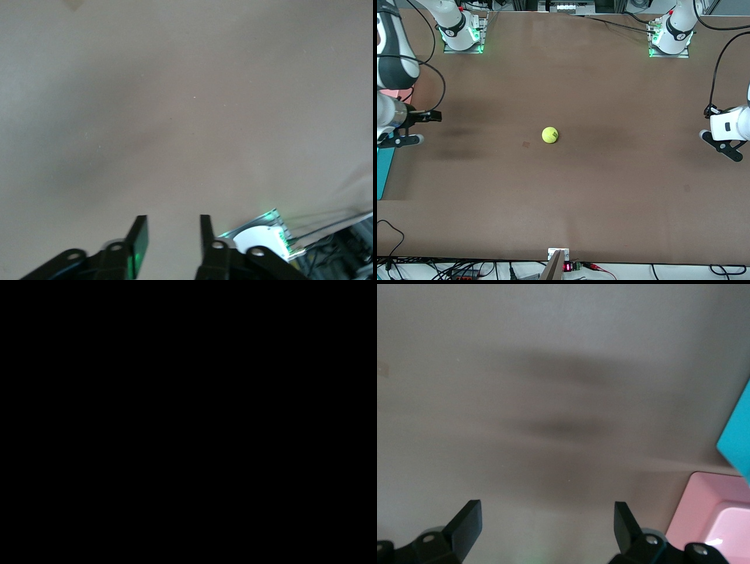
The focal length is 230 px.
Along the gripper's pointing direction, the pink bin at pixel <717, 516> lies ahead of the fingertips by 15cm.
To aim the arm at the pink bin at pixel <717, 516>, jog it 23cm right and 9cm down.
